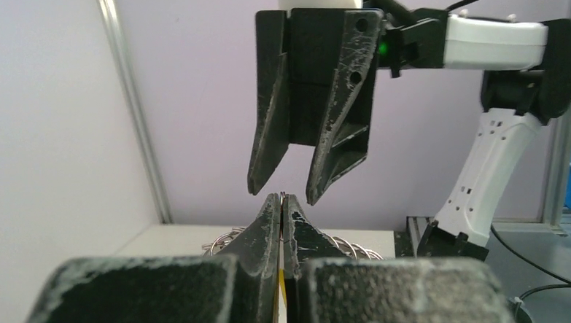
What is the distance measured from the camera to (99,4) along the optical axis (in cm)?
79.9

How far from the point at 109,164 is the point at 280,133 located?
0.74 m

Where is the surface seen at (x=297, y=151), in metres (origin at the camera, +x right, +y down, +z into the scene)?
(0.033, -0.026, 0.824)

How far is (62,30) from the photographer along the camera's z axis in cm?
70.1

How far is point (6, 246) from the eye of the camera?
0.59 m

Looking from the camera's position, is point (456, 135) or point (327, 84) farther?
point (456, 135)

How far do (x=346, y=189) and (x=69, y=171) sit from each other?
0.66 metres

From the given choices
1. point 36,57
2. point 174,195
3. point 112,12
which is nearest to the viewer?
point 36,57

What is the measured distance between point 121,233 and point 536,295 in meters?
0.92

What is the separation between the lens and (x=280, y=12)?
0.20m

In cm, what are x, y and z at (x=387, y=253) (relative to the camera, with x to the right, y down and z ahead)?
(22.3, 20.1, 68.2)

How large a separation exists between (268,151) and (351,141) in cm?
6.3

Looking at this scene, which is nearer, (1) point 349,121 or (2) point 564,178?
(1) point 349,121

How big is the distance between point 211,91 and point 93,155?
13.00 inches

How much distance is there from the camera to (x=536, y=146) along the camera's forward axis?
2.173 feet

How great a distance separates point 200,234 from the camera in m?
0.87

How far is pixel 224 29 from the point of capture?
775 millimetres

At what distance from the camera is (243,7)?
2.450 ft

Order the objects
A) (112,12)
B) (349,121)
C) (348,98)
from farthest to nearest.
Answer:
(112,12) > (349,121) > (348,98)

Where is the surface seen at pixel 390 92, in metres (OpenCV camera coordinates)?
(0.241, -0.157, 0.721)

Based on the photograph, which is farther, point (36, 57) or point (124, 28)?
point (124, 28)

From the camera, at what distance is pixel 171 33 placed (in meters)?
0.81

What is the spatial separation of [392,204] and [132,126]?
2.451 feet
